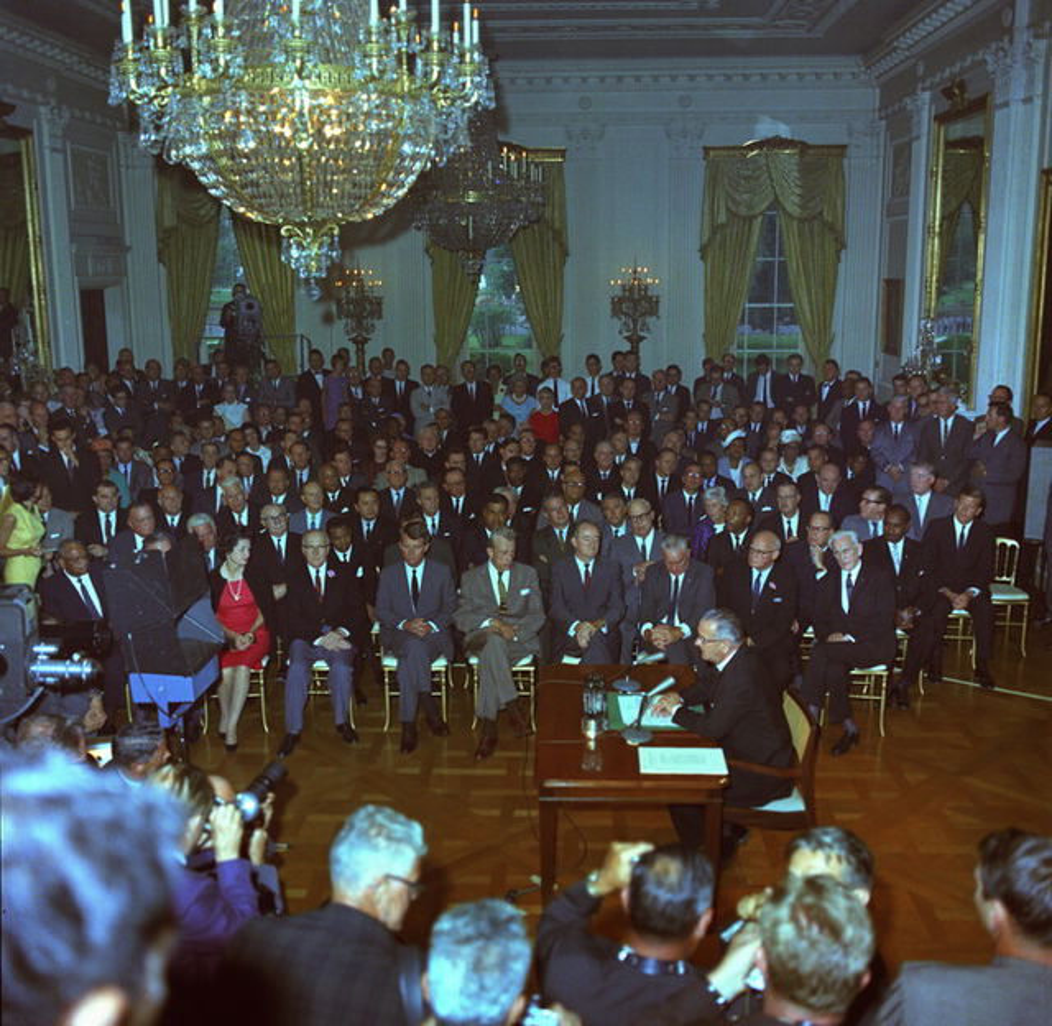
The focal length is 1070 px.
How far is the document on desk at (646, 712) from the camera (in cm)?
503.9
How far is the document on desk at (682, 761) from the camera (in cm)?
459.0
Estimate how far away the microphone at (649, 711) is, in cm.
489.5
